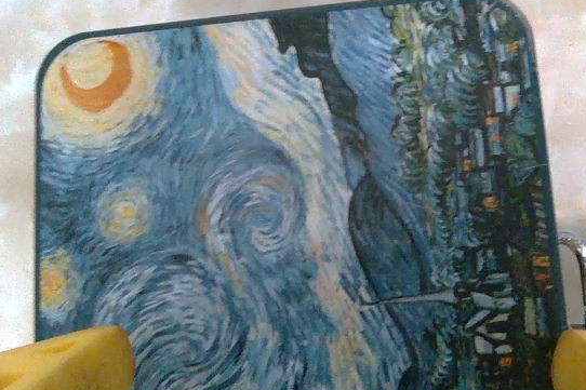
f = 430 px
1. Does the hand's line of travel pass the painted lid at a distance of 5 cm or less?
yes
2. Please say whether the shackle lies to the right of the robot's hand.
yes
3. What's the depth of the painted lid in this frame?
10.4 cm
